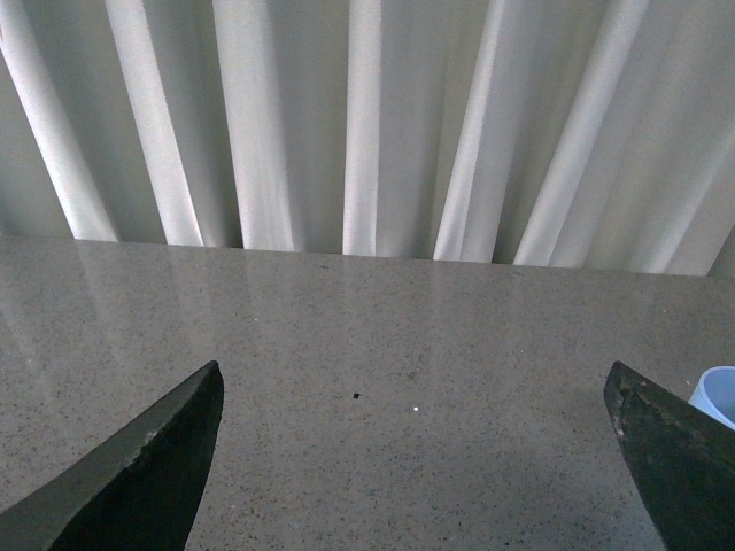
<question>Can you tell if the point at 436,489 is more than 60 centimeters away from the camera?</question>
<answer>no</answer>
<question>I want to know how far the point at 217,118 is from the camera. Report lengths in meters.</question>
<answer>0.616 meters</answer>
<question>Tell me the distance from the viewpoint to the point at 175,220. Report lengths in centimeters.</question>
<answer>66.7 centimeters</answer>
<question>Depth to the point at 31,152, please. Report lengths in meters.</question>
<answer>0.643 meters</answer>
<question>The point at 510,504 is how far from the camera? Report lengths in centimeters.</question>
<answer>35.8 centimeters</answer>
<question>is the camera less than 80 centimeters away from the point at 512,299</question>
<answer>yes</answer>
